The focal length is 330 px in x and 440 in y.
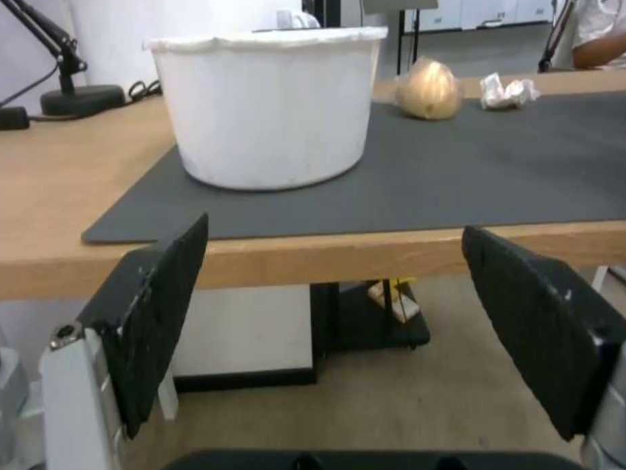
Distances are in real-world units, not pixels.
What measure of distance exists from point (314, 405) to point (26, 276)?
39.32 inches

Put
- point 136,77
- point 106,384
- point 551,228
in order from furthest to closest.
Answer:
1. point 136,77
2. point 551,228
3. point 106,384

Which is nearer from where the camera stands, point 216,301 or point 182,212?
point 182,212

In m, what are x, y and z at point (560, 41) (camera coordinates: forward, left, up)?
(1.920, -1.451, 0.852)

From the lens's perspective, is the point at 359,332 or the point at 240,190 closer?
the point at 240,190

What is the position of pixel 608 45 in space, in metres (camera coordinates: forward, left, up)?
(1.574, -1.415, 0.678)

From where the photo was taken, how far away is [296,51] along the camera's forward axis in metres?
0.227

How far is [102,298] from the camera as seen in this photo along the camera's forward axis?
8.3 centimetres

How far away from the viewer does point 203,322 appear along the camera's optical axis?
1.086 meters

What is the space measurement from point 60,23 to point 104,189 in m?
0.638

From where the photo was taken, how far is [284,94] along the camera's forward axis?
23.9 centimetres

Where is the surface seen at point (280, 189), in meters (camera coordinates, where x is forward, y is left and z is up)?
(0.280, 0.027, 0.029)

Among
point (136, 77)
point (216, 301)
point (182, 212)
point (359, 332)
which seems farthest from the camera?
point (359, 332)

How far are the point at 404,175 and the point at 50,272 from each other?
0.920 ft

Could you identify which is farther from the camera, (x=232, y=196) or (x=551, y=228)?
(x=232, y=196)

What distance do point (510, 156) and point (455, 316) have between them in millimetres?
1199

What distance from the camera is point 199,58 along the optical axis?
0.232 m

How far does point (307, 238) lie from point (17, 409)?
0.556 ft

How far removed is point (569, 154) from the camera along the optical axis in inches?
12.80

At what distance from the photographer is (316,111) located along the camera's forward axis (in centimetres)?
25.3

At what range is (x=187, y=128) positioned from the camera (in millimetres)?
269

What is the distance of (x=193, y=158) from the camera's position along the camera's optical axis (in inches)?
11.17

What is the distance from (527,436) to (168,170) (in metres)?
1.158
